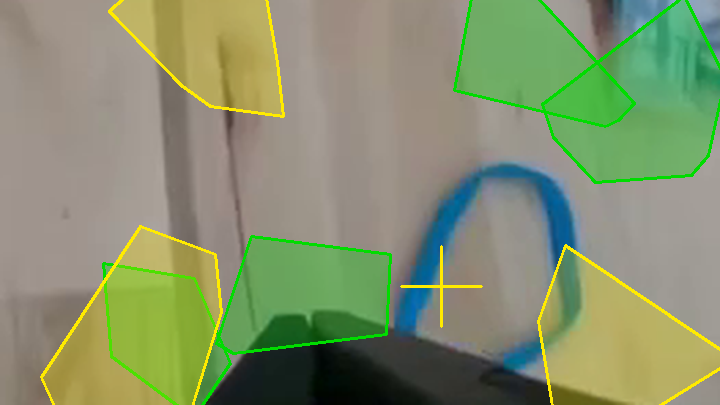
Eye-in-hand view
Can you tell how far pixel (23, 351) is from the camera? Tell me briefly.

Roughly 7.9in.

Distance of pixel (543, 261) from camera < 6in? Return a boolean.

False

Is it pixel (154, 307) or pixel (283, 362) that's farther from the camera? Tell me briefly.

Pixel (154, 307), by depth.

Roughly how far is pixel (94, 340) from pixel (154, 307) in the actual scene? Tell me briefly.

Close to 0.7in.

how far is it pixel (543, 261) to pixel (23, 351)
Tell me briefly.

Approximately 5.5in.

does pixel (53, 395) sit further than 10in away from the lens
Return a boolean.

False

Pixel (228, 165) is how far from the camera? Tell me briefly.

About 8.9in.

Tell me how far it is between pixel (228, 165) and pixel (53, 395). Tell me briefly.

Looks like 2.8in.

